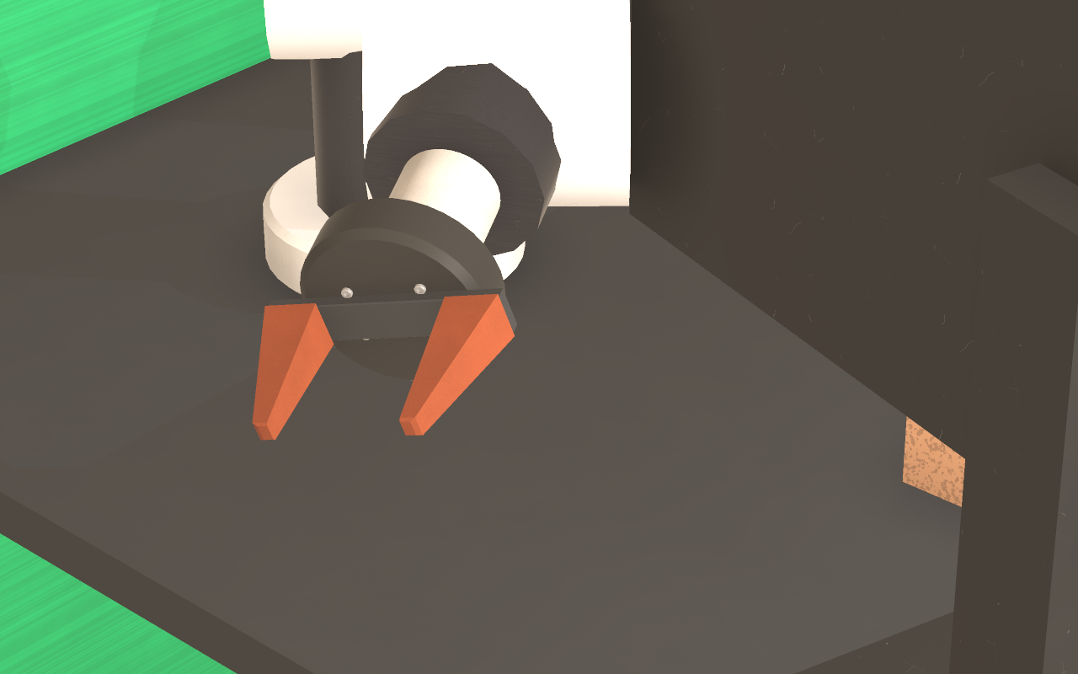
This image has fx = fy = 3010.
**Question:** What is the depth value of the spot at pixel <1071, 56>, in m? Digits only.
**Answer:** 1.09

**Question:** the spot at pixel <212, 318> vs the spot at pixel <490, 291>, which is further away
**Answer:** spot at pixel <212, 318>

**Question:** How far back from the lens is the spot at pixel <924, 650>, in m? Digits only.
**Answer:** 1.31

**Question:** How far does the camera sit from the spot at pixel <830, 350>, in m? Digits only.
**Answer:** 1.29

